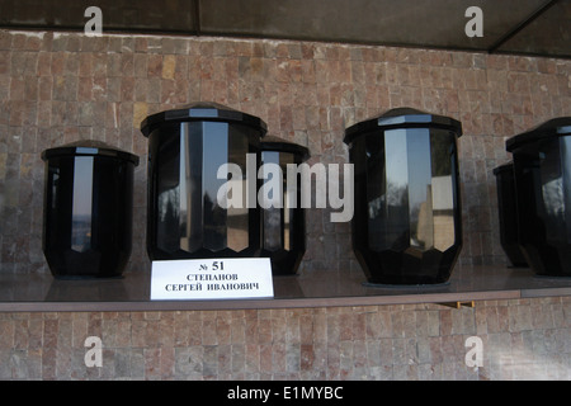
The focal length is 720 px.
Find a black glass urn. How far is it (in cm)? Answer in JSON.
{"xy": [406, 197], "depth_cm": 113.3}
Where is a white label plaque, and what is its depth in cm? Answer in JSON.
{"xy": [211, 279], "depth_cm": 107.6}
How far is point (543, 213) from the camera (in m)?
1.230
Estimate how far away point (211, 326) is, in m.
1.624
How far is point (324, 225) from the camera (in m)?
1.693
